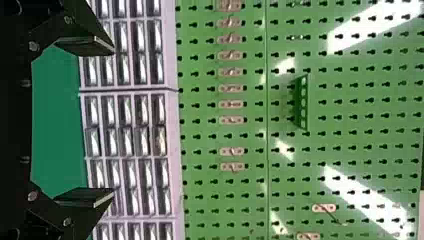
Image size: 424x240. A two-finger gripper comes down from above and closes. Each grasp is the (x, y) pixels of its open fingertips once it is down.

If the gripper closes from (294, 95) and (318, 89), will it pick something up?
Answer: Yes

